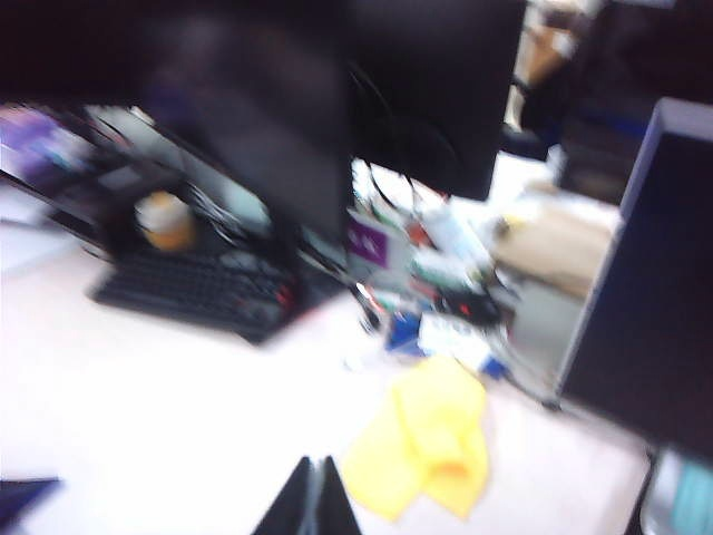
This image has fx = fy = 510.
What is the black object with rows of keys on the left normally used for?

It is a keyboard, used for typing on a computer.

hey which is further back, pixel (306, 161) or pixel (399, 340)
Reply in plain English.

Ranking pixel (306, 161) and pixel (399, 340) by depth, the farther comes out as pixel (399, 340).

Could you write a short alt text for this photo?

A blurry view of a cluttered desk with dark monitors, a keyboard and a yellow cloth.

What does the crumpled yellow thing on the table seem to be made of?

Soft fabric

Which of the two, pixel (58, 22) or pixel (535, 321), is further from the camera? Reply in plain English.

Checking pixel (58, 22) against pixel (535, 321), the farther from the camera turns out to be pixel (58, 22).

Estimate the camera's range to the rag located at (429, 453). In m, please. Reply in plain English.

The distance from the camera to the rag located at (429, 453) comes out to 0.631 m.

